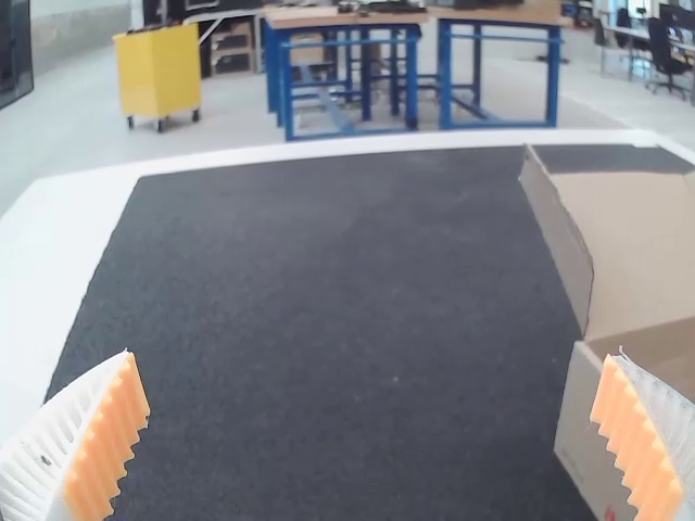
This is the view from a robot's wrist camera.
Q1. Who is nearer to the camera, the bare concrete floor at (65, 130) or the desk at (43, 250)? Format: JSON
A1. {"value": "desk"}

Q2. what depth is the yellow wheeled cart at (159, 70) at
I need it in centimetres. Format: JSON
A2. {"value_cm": 445.2}

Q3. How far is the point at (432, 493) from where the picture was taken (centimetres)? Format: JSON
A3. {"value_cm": 34.5}

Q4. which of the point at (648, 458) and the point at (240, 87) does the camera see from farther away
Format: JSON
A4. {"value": "point at (240, 87)"}

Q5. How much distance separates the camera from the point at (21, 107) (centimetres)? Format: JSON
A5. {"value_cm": 677.1}

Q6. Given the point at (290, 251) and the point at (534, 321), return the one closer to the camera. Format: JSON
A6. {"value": "point at (534, 321)"}

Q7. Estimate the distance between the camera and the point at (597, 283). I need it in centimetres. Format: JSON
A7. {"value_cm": 34.9}

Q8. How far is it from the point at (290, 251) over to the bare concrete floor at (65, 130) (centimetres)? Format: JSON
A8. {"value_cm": 559.1}

